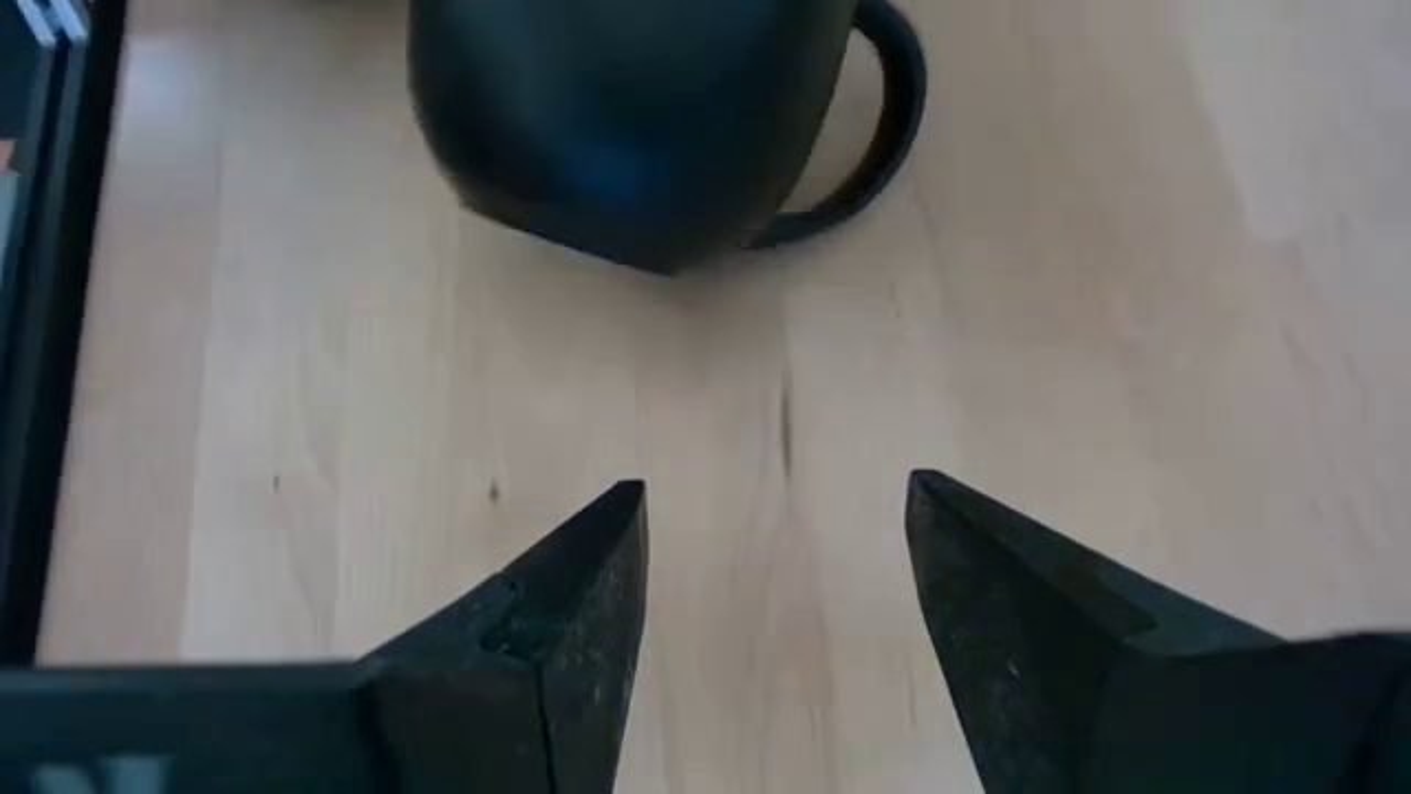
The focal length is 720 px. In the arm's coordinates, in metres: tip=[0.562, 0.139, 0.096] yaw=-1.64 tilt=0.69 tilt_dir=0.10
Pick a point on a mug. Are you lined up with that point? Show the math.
Mug: pixel (629, 111)
Going straight down, the gripper lands at: (788, 572)
Error right in the image ~ -0.027 m
Error up in the image ~ 0.083 m
Image right, in the arm's axes = (cos(yaw), sin(yaw)) = (cos(-1.64), sin(-1.64)) = (-0.069, -0.998)
Image up, in the arm's axes = (-sin(yaw), cos(yaw)) = (0.998, -0.069)
Move = error right * image right + error up * image up = -0.027 * (-0.069, -0.998) + 0.083 * (0.998, -0.069) = (0.085, 0.021) m
Goal = tip + move = (0.562, 0.139) + (0.085, 0.021) = (0.647, 0.160) m
Length of the move = sqrt(0.085**2 + 0.021**2) = 0.088 m
Lined up (within 0.02 m)? 0.088 >= 0.02, so no
